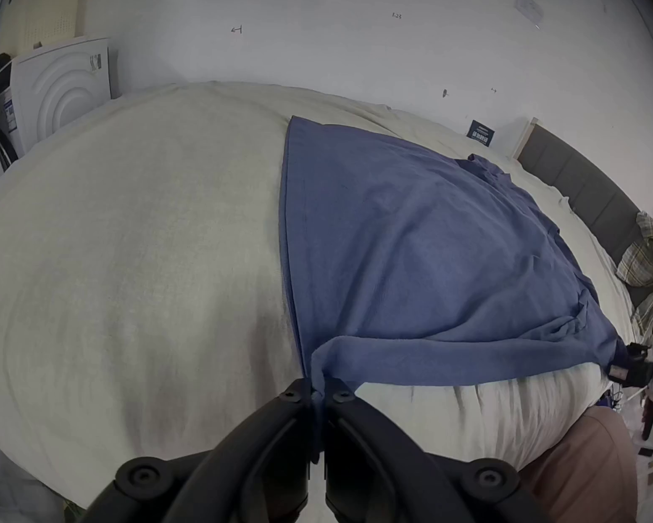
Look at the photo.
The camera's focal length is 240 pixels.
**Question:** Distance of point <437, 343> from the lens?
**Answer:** 15.0 cm

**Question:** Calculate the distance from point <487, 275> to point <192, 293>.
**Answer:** 27.6 cm

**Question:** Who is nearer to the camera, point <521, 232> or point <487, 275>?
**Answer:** Point <487, 275>

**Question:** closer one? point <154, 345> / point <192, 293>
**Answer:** Point <154, 345>

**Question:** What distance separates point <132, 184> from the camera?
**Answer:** 20.5 cm

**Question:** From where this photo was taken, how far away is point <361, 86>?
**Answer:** 89.9 cm

